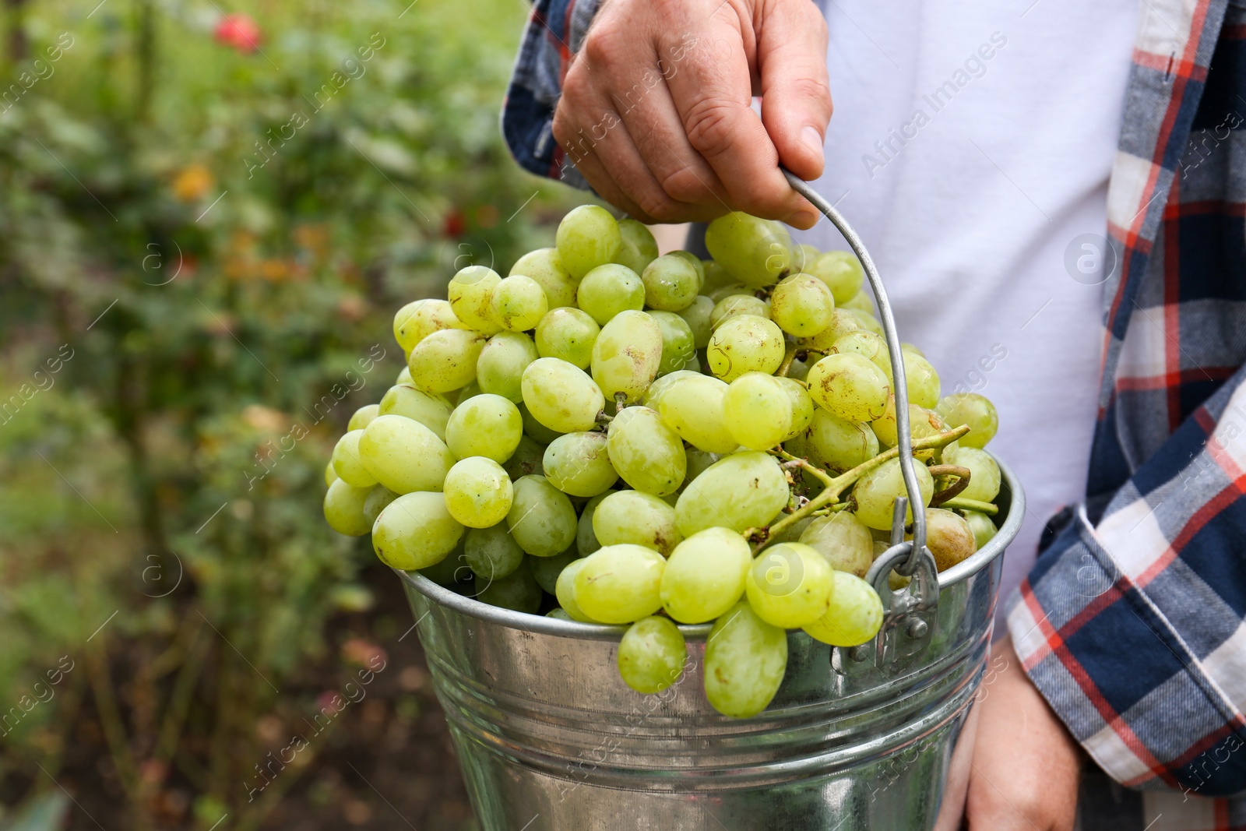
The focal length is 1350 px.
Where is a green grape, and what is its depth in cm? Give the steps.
Location: (744, 662)
Opposite edges: (738, 718), (747, 604)
Size in the image = √((747 - 738)² + (718 - 604)²) = 114 px
Physical size ≈ 3.5 cm
Distance = focal length × physical size / size in the image = 1350 × 3.5 / 114 = 41.4 cm
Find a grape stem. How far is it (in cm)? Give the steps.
Location: (851, 481)
Opposite edges: (747, 536), (969, 429)
Size in the image = √((969 - 747)² + (536 - 429)²) = 246 px
Physical size ≈ 8.2 cm
Distance = focal length × physical size / size in the image = 1350 × 8.2 / 246 = 45.0 cm
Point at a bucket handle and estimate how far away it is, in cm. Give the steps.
Location: (899, 551)
Opposite edges: (794, 174), (913, 637)
Size in the image = √((913 - 794)² + (637 - 174)²) = 478 px
Physical size ≈ 14.9 cm
Distance = focal length × physical size / size in the image = 1350 × 14.9 / 478 = 42.1 cm
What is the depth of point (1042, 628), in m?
0.574
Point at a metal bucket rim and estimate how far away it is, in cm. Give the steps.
Location: (703, 631)
Opposite edges: (419, 591), (1017, 531)
Size in the image = √((1017 - 419)² + (591 - 531)²) = 601 px
Physical size ≈ 19.3 cm
Distance = focal length × physical size / size in the image = 1350 × 19.3 / 601 = 43.4 cm
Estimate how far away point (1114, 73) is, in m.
0.630
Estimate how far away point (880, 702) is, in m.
0.442
